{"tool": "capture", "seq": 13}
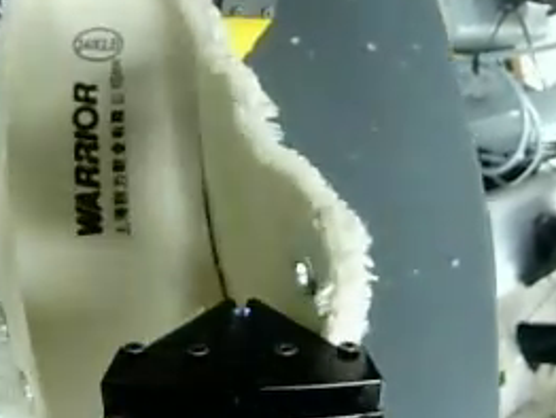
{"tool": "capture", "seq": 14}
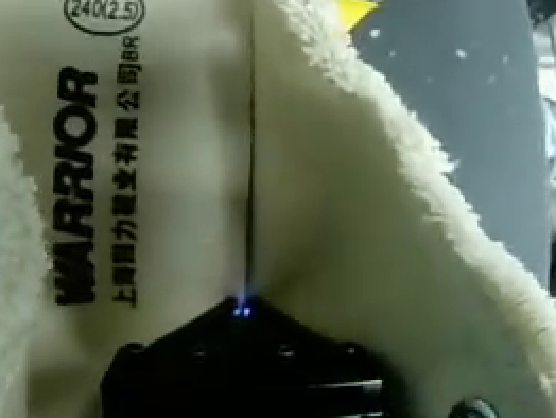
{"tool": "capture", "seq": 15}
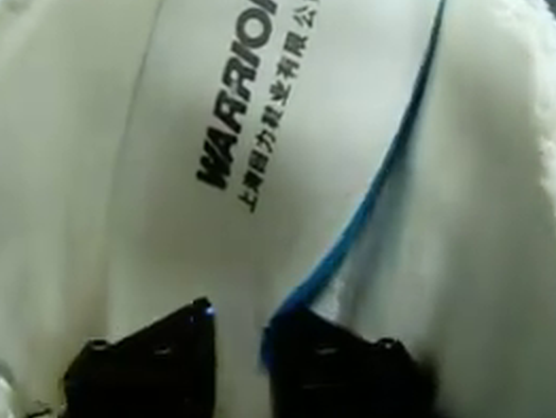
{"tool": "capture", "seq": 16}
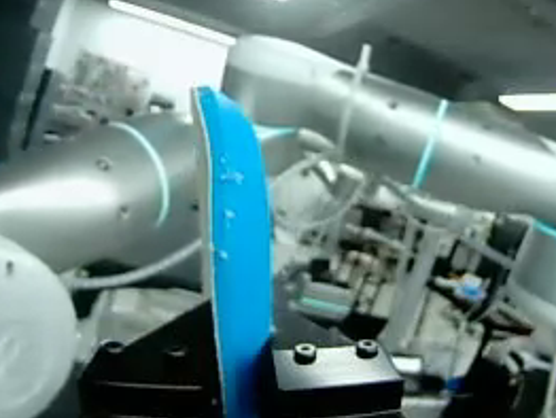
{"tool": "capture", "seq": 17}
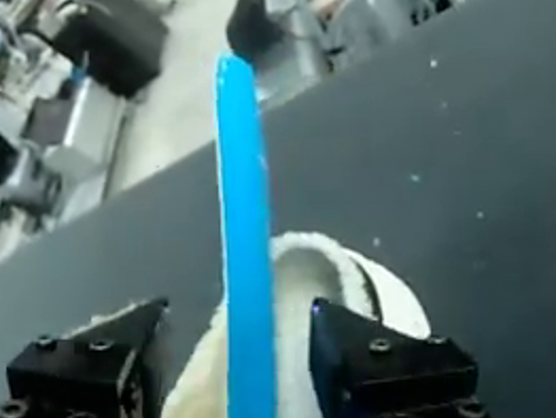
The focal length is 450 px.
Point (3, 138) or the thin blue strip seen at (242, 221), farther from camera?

Out of point (3, 138) and the thin blue strip seen at (242, 221), the one further from the camera is point (3, 138).

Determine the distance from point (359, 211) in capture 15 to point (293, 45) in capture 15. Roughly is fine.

The vector from point (359, 211) in capture 15 to point (293, 45) in capture 15 has a length of 4 cm.

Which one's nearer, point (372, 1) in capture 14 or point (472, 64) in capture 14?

Looking at point (372, 1) in capture 14 and point (472, 64) in capture 14, what sits nearer the lens is point (372, 1) in capture 14.

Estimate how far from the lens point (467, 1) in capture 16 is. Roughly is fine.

Relative to the camera, point (467, 1) in capture 16 sits at a depth of 298 cm.

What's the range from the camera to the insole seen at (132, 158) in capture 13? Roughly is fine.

The z-distance from the camera to the insole seen at (132, 158) in capture 13 is 14 cm.

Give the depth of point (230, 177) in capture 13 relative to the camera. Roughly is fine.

Point (230, 177) in capture 13 sits 12 cm from the camera.

